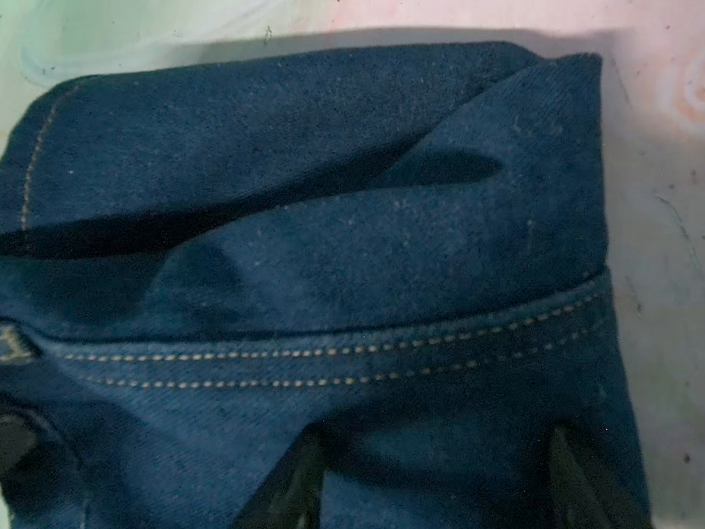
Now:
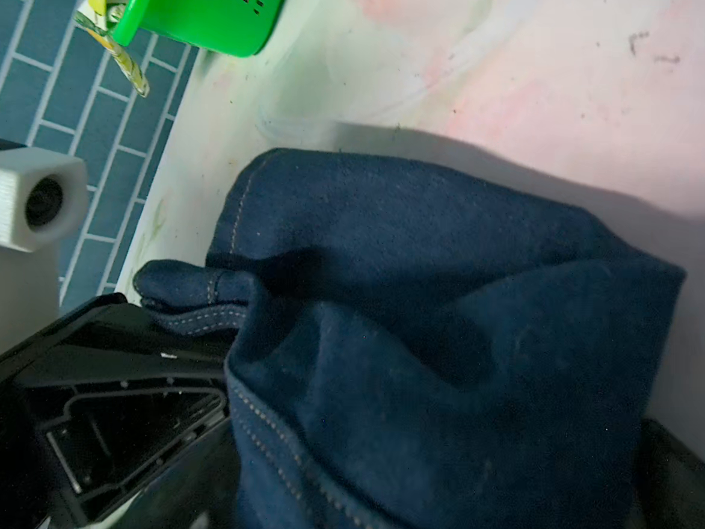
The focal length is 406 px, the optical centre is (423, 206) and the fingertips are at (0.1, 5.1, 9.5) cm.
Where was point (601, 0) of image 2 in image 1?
out of view
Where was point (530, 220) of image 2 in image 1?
[454, 61]
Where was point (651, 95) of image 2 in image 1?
out of view
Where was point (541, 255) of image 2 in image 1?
[467, 94]
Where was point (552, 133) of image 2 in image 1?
out of view
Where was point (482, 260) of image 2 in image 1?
[405, 121]
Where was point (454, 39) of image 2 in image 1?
out of view
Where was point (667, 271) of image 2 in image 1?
[593, 57]
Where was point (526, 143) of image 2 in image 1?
[428, 11]
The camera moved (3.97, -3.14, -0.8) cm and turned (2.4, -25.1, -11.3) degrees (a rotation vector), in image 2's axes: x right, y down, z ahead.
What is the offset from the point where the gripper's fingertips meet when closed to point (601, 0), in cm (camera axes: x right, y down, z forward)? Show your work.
Match in image 1: out of view, so can't triangulate
Depth ~ 13.4 cm
Right of the camera ~ 5.9 cm
Down from the camera ~ -6.4 cm
From the fingertips = (right, down, depth) - fingertips = (5.9, -6.4, 13.4) - (0.1, 5.1, 9.5) = (5.8, -11.5, 3.9) cm
Between the fingers? no
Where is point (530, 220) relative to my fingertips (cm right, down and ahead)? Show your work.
Match in image 1: (454, 61)
Lens distortion: small
Corrected for the turn = (454, 61) rotated by (-2.4, 25.1, 11.3) degrees = (682, 88)
Parallax in x = 682 - 530 = 152 px
Pixels from centre = 682 - 423 = 259 px
Depth = (focal length * move right - pixels from centre * move ahead) / parallax = (406 * 3.97 - 259 * (-0.8)) / 152 = (1611.82 - (-207.2)) / 152 = 1819.02 / 152 = 12.0 cm
Right of the camera = (x - centre x) * depth / focal length = (530 - 423) * 12.0 / 406 = 3.2 cm
Down from the camera = (y - centre y) * depth / focal length = (220 - 206) * 12.0 / 406 = 0.4 cm
From the fingertips = (right, down, depth) - fingertips = (3.2, 0.4, 12.0) - (0.1, 5.1, 9.5) = (3.1, -4.7, 2.5) cm
Between the fingers? no
